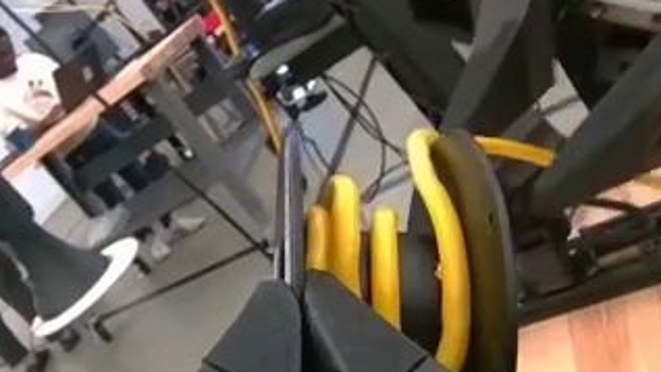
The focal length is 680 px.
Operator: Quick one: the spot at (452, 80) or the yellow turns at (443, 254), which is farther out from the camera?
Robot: spot at (452, 80)
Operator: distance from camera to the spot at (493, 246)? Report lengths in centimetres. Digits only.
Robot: 11.8
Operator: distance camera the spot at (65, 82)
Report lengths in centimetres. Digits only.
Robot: 293.0
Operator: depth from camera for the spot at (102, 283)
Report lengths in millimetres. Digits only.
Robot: 1786
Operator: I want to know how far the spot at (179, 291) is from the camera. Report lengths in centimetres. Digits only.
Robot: 306.3
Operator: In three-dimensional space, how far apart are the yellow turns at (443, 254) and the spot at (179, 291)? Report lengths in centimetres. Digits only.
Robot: 306.7
